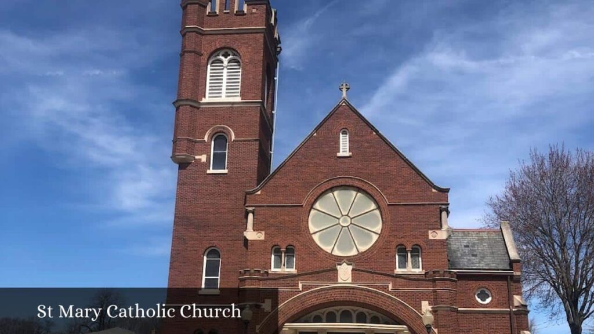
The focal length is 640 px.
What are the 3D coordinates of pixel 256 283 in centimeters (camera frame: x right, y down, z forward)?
(-151, 430, 2358)

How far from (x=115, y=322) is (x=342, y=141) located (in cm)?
3056

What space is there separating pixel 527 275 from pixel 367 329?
17.3m

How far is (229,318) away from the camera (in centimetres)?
2516

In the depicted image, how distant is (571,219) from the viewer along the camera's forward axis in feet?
112

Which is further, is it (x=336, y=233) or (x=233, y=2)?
(x=233, y=2)

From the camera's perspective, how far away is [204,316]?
83.1ft

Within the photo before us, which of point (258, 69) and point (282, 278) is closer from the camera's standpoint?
point (282, 278)

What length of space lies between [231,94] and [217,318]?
1018 cm

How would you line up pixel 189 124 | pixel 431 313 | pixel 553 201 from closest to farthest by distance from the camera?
pixel 431 313, pixel 189 124, pixel 553 201

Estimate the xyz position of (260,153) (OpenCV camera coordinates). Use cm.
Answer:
(-164, -61, 2858)

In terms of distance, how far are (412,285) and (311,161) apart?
6.25 metres

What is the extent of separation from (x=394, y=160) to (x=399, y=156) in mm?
239

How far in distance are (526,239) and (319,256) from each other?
16970 millimetres

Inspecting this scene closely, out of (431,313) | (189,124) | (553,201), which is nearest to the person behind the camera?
(431,313)

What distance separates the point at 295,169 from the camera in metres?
25.5

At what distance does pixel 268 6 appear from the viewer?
31406 millimetres

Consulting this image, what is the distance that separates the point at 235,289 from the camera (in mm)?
25672

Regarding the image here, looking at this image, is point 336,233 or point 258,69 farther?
point 258,69

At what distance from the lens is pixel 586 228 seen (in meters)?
33.7

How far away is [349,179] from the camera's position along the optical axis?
2508cm

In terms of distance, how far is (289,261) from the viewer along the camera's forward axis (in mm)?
24453

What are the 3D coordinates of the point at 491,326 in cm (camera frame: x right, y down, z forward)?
(703, 578, 2316)
